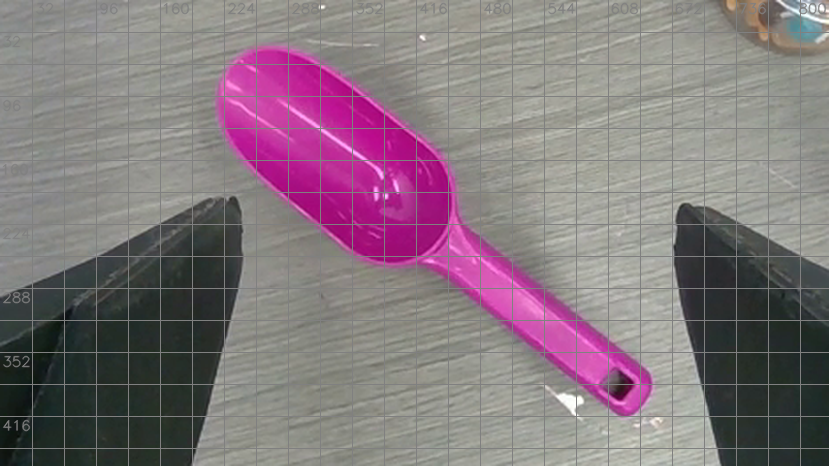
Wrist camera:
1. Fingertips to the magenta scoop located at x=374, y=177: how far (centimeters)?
20.7 cm
